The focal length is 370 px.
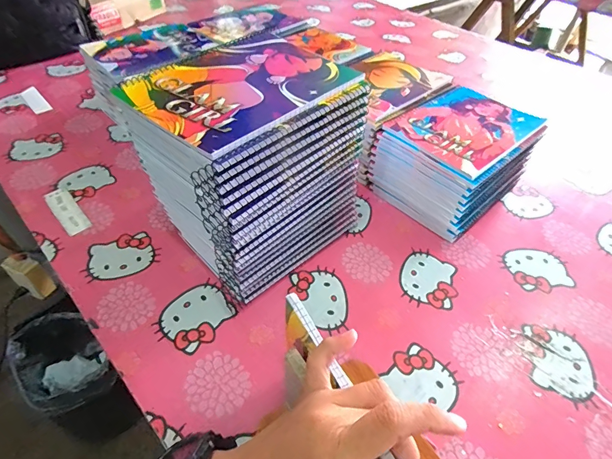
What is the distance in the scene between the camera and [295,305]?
27.7 cm

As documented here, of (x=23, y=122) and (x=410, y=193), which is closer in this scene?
(x=410, y=193)

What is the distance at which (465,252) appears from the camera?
20.21 inches

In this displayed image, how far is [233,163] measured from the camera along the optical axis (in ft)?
0.96

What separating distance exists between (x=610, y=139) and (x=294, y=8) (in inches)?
37.51

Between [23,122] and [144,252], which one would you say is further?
[23,122]

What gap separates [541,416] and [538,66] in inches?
38.46

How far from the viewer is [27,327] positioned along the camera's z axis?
3.284ft

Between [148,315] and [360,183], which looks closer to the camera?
[148,315]

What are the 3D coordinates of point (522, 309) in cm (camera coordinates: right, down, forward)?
(26.9, 9.9, 45.1)

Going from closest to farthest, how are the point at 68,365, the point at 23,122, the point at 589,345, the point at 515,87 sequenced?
1. the point at 589,345
2. the point at 23,122
3. the point at 515,87
4. the point at 68,365

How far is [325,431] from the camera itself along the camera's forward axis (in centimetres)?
19.5

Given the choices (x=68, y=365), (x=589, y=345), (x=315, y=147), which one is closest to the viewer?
(x=315, y=147)

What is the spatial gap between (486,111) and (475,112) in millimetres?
19

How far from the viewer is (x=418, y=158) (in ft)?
1.59

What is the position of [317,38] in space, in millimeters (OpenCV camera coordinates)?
(23, -373, 725)

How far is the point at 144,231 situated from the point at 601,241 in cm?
65.9

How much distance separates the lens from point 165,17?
115.2 cm

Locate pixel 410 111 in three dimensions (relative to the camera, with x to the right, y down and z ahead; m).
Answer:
(0.157, -0.177, 0.550)

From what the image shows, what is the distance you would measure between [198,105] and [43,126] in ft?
1.74

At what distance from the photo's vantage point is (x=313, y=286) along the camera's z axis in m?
0.47

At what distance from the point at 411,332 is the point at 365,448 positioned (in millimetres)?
261

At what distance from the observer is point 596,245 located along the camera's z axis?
0.53 m
